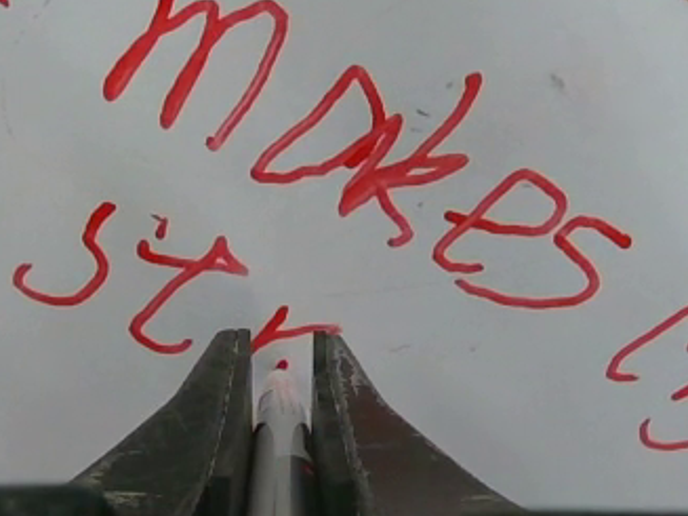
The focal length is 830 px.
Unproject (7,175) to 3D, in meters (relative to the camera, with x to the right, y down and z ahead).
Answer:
(-0.073, -0.018, 0.175)

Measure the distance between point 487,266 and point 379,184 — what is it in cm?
3.2

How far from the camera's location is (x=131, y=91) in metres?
0.168

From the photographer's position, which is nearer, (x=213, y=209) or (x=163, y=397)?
(x=213, y=209)

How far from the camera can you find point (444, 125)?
0.566 ft

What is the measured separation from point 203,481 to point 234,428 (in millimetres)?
18

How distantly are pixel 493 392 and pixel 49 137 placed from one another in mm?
119

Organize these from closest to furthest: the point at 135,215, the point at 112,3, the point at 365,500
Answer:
the point at 365,500 < the point at 112,3 < the point at 135,215

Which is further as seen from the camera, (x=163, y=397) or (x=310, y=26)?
(x=163, y=397)

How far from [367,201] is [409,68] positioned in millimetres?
30

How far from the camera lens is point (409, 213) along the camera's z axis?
0.597 feet

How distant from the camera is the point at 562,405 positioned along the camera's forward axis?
206mm

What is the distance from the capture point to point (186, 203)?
0.179m

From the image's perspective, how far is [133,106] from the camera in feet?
0.555

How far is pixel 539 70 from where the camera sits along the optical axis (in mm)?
168

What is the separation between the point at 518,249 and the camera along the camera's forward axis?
0.612 feet

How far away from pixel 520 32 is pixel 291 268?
7.0 centimetres

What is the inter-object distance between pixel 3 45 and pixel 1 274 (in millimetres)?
53

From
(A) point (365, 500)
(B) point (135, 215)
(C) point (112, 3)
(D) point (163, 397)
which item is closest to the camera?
(A) point (365, 500)

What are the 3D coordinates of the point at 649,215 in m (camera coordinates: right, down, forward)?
(0.066, -0.009, 0.183)

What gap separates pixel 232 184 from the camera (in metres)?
0.178

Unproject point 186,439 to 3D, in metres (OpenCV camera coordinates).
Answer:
(-0.018, 0.021, 0.095)

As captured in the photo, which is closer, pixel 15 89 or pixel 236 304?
pixel 15 89
